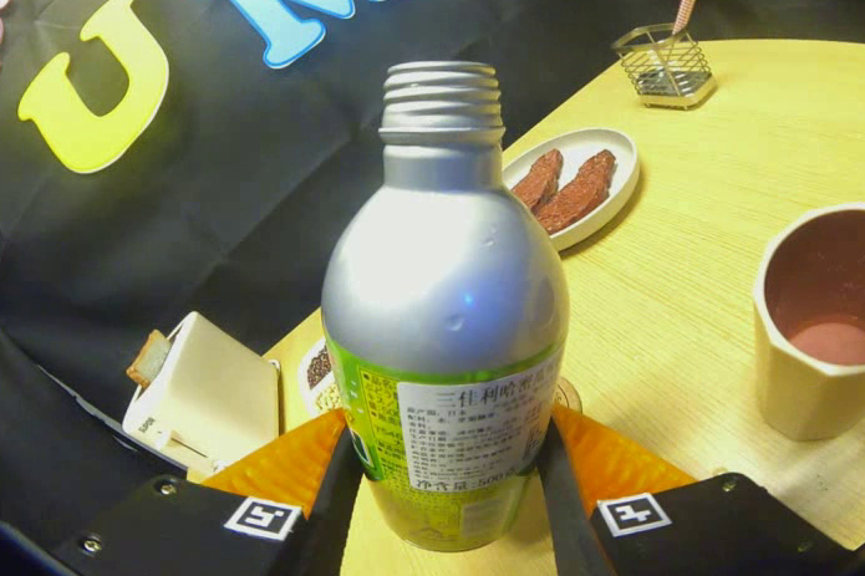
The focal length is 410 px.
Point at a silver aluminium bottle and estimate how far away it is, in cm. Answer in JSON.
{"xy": [444, 281], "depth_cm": 8.0}
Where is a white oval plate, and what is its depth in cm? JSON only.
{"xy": [617, 189], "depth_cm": 34.9}
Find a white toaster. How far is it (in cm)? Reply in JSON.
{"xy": [204, 393], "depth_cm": 32.2}
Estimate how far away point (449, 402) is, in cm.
8.4
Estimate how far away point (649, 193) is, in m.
0.358
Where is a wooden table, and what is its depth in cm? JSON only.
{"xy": [726, 194], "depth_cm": 29.5}
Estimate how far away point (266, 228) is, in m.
0.601
